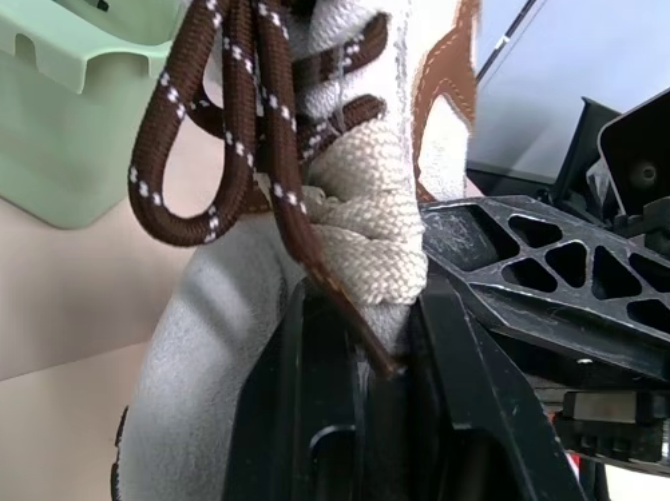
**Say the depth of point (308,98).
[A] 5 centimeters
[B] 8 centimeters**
B

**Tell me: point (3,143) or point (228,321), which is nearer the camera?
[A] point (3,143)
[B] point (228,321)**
B

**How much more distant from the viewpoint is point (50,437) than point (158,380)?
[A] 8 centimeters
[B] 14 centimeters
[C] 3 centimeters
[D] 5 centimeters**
B

